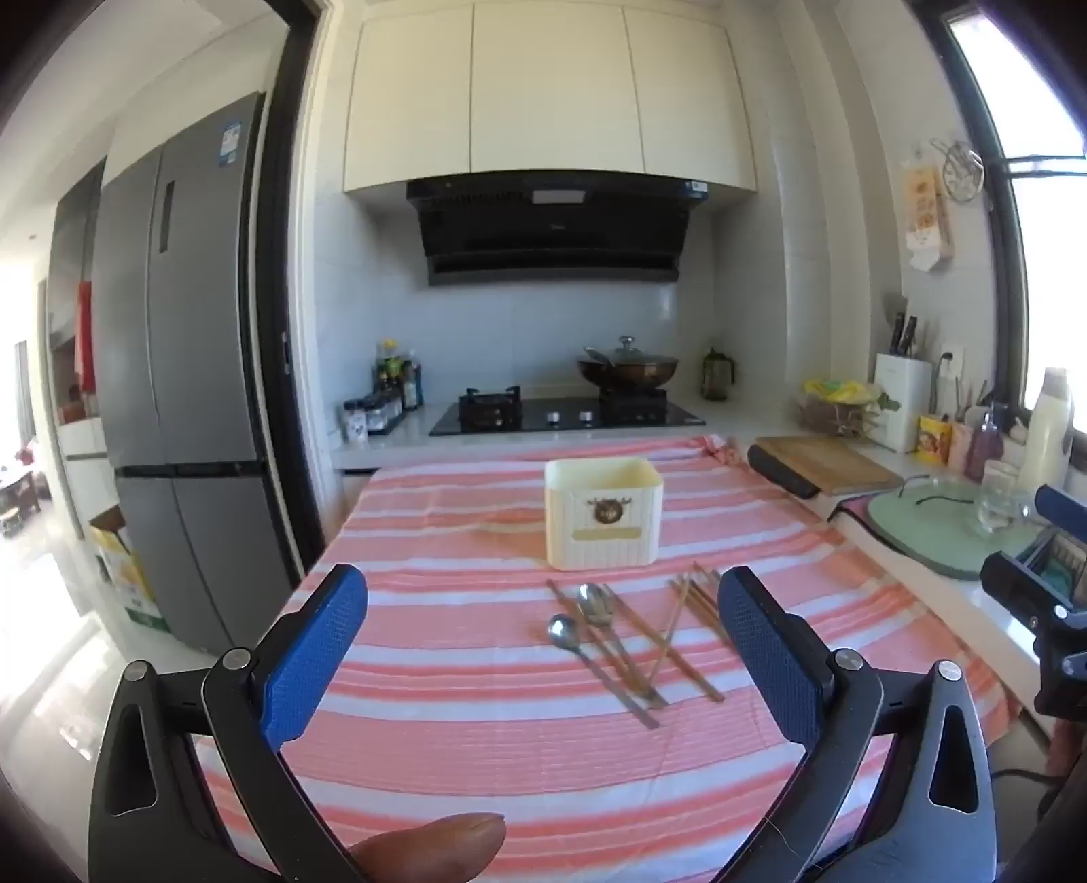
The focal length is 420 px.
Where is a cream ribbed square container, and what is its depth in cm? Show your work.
Pixel: (602, 504)
Opposite edges: (545, 513), (660, 513)
Span in the image = 660 - 545 = 115 px
Real span ~ 15.8 cm
Distance from the camera = focal length * real span / span in the image = 420 * 15.8 / 115 = 57.7 cm
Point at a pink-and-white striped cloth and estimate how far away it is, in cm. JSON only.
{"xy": [450, 706], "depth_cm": 34.5}
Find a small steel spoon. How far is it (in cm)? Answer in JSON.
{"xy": [560, 627], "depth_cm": 43.8}
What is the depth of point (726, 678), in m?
0.356
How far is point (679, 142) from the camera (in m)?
0.969
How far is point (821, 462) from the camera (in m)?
0.724
